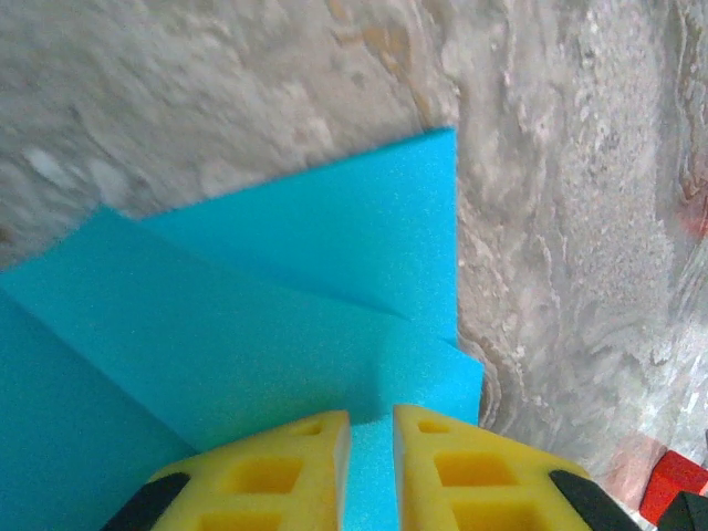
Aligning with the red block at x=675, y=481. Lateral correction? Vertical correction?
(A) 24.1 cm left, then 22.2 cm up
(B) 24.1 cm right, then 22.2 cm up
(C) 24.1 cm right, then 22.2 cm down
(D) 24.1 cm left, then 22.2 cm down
(C) 24.1 cm right, then 22.2 cm down
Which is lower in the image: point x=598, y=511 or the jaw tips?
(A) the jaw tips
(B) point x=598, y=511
(B) point x=598, y=511
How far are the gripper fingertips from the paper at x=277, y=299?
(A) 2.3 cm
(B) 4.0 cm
(B) 4.0 cm
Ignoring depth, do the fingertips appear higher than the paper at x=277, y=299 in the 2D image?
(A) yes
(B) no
(B) no
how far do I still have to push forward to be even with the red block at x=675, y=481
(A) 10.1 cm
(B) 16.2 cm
(B) 16.2 cm
